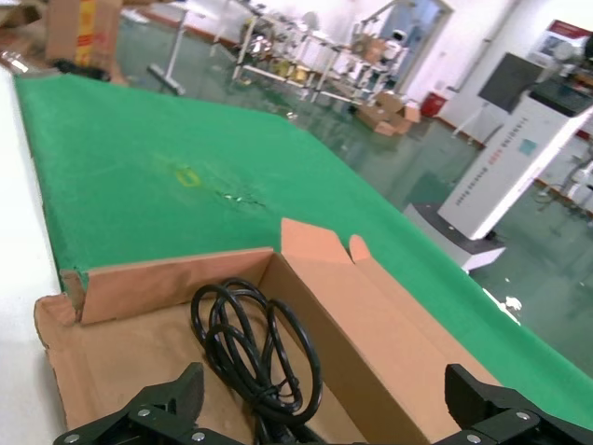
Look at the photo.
the surface at x=450, y=77 distance from viewpoint	251.6 inches.
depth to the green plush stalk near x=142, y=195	Not in this picture.
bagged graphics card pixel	No bagged graphics card in view.
depth of the surface at x=103, y=53	56.6 inches.
shallower of the surface at x=307, y=211 and the carton floor near x=118, y=354	The carton floor near x=118, y=354.
